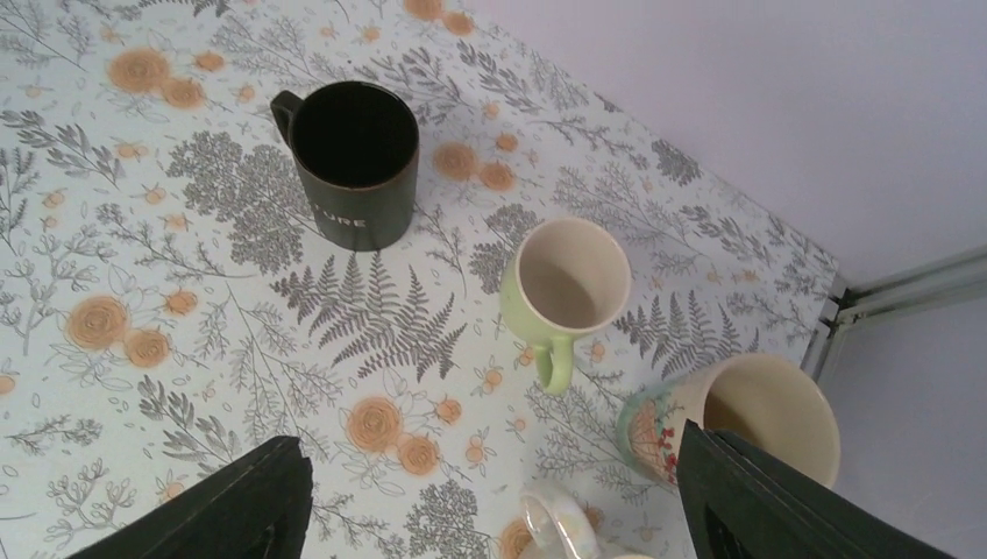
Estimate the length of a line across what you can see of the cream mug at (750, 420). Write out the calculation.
Real size ≈ 14.8 cm
Edges: (618, 424), (834, 419)
Size in the image = √((834 − 618)² + (424 − 419)²) = 216 px
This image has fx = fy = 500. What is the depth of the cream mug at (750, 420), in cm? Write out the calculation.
Distance from the camera = focal length × real size ÷ size in the image = 500 × 14.8 ÷ 216 = 34.3 cm
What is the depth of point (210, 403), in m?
0.361
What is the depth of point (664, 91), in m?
0.468
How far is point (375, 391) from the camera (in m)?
0.386
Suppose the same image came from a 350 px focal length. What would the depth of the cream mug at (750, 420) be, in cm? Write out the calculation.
Distance from the camera = focal length × real size ÷ size in the image = 350 × 14.8 ÷ 216 = 24.0 cm
